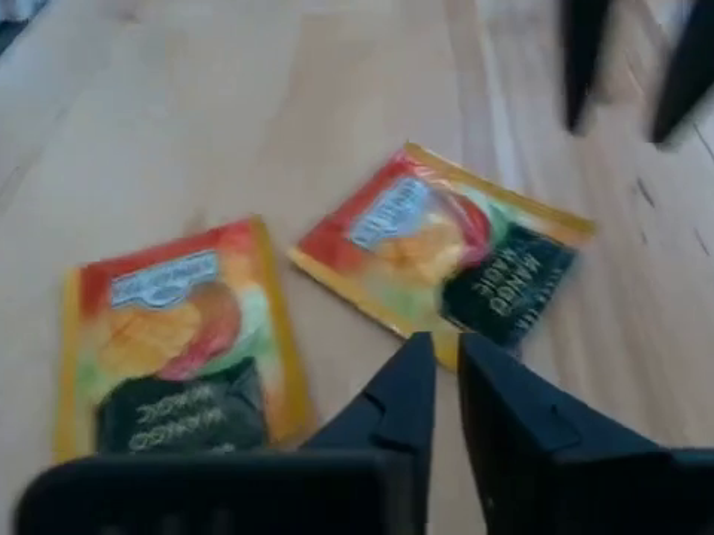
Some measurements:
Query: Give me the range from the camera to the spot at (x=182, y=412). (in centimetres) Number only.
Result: 12.8
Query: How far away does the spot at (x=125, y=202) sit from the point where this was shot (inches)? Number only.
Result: 7.1
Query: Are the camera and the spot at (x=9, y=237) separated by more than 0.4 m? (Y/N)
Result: N
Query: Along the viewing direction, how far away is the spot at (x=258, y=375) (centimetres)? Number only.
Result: 13.2
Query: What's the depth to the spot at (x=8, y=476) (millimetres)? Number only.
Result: 127
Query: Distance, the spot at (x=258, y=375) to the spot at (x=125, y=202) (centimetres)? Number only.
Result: 9.0
